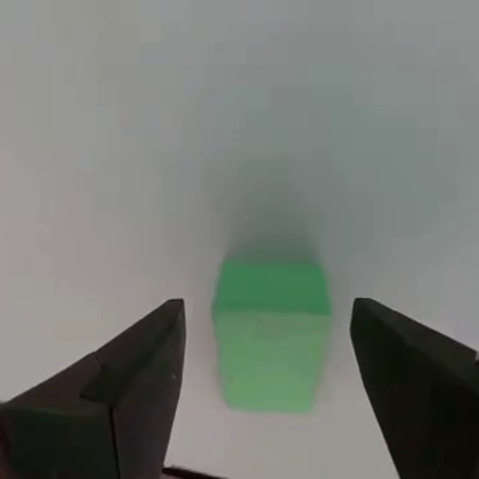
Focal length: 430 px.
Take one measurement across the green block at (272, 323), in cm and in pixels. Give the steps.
Real size ≈ 4.9 cm
Endpoints: (272, 258), (272, 411)
Size in the image = 411 − 258 = 153 px
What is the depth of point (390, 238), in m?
0.127
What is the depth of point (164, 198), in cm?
13.0
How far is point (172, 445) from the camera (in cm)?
17.6
